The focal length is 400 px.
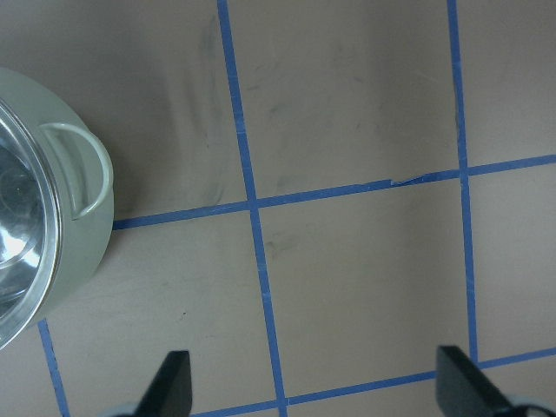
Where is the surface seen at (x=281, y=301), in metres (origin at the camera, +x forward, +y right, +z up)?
(0.451, -0.002, -0.108)

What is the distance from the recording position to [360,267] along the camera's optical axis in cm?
45.2

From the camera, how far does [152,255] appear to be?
0.430 meters

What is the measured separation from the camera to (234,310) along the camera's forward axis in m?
0.448

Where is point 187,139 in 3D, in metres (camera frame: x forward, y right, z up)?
(0.415, -0.099, 0.069)

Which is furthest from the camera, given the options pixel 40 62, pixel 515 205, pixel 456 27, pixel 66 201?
pixel 515 205

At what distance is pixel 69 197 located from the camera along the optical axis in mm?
302

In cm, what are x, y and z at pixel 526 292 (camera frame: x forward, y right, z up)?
(47.5, 28.8, -10.3)

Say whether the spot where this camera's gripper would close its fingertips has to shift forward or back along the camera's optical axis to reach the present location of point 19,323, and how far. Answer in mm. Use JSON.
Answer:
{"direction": "forward", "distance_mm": 156}

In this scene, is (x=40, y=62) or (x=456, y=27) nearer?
(x=40, y=62)

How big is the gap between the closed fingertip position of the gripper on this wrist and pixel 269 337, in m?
0.311

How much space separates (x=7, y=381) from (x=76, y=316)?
0.358 ft

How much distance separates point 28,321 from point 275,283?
0.767 ft

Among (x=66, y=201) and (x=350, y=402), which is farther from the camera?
(x=350, y=402)

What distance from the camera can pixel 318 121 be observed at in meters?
0.423

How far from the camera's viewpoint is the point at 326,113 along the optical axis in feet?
1.387

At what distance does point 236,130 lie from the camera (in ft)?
1.371

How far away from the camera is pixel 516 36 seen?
0.427 metres

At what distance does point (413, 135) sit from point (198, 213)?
246mm

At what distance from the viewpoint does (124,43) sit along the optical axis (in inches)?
15.56

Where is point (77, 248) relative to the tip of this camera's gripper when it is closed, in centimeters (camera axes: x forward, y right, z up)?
(16.6, -17.8, 2.5)

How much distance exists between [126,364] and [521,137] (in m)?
0.508

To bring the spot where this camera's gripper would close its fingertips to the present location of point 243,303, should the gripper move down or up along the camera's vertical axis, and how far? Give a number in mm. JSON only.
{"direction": "down", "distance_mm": 49}

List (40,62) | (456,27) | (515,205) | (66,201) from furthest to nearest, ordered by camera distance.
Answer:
1. (515,205)
2. (456,27)
3. (40,62)
4. (66,201)

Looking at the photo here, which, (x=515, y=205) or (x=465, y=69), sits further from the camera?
(x=515, y=205)

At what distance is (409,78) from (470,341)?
1.036ft

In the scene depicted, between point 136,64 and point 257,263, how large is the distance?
9.42 inches
